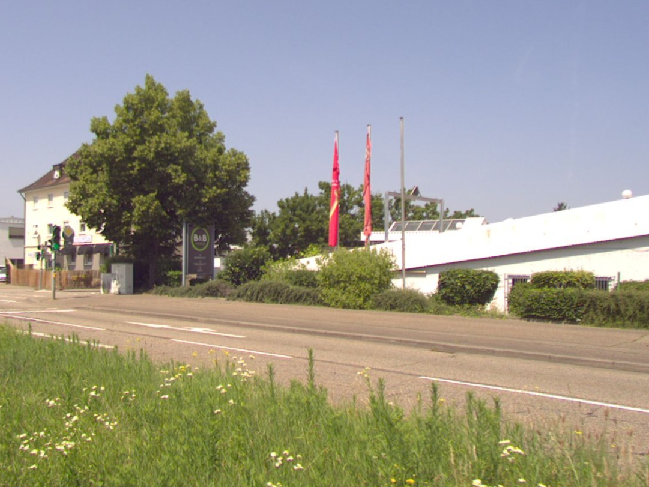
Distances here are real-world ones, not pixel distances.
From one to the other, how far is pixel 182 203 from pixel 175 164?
2.24 metres

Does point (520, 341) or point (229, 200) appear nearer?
point (520, 341)

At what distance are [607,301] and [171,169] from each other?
713 inches

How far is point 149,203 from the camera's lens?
26715mm

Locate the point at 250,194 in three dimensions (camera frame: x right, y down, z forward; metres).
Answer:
(-3.57, -2.27, 28.36)

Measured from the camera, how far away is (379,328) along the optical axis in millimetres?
15071

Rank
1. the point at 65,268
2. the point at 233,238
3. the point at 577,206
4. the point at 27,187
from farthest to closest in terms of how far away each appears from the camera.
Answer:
1. the point at 27,187
2. the point at 65,268
3. the point at 233,238
4. the point at 577,206

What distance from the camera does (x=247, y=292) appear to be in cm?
2365

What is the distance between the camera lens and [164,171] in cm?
2808

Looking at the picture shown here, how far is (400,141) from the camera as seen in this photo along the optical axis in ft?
69.5

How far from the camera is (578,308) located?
1643 centimetres

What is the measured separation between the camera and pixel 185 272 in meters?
27.3

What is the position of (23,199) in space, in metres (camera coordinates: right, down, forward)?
(-32.31, -4.64, 60.62)

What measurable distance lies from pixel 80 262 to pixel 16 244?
20208 millimetres

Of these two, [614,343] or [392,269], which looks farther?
[392,269]

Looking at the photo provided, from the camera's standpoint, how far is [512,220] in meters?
32.8

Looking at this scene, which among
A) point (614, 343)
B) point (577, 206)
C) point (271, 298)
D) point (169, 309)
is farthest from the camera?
point (577, 206)

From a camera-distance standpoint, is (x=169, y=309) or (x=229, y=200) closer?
(x=169, y=309)

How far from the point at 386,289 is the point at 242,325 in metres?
5.98

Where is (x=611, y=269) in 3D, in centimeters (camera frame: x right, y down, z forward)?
(1083, 97, 2477)

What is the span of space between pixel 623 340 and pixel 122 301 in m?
18.4

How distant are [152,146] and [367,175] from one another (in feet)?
34.0

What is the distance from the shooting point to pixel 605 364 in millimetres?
10899
